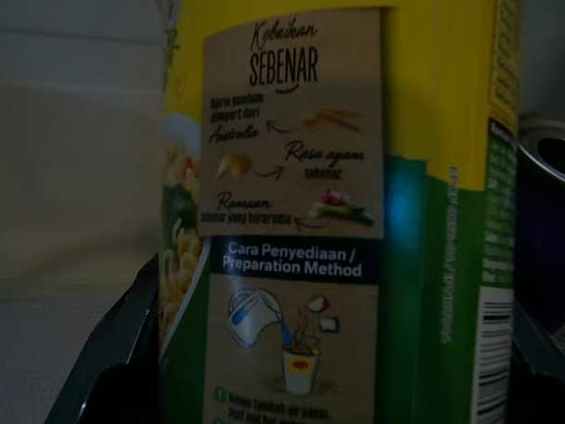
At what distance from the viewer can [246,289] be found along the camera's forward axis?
60 millimetres

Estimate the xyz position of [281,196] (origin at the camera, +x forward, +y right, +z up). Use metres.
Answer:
(0.060, 0.000, 0.002)

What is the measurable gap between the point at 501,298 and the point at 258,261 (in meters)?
0.041

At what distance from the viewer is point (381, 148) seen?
58mm

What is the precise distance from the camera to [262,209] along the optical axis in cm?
6.1

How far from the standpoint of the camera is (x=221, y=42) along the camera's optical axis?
63mm

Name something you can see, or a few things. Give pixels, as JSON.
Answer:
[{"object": "cup", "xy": [338, 218]}]

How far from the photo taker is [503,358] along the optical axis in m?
0.063

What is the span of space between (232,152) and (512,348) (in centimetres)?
6.1

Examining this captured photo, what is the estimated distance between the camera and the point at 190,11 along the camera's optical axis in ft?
0.211

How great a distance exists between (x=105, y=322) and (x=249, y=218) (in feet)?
0.118

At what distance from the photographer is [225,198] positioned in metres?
0.063

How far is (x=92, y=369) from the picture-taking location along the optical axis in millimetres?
64

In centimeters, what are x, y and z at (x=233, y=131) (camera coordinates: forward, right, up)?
(6.2, -0.8, 1.3)
